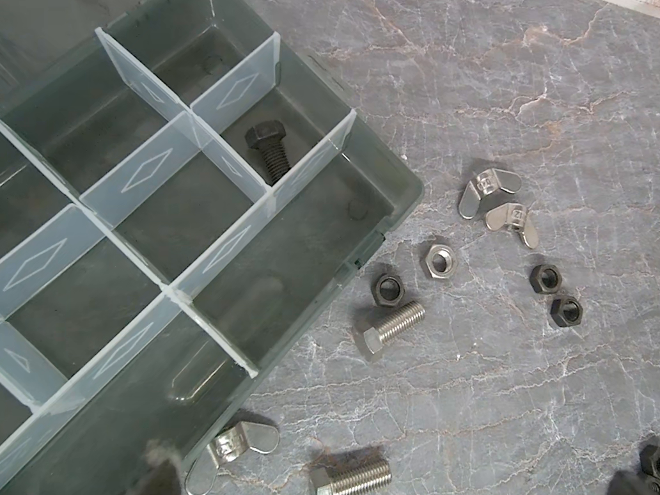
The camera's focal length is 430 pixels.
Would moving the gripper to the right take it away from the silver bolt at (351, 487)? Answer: Yes
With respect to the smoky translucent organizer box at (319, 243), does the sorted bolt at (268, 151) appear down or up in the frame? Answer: Up
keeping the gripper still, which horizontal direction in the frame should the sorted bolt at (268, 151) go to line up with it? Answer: Right
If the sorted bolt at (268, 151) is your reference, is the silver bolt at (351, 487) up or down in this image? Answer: Down
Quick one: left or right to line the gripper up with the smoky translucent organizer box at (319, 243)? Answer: Left
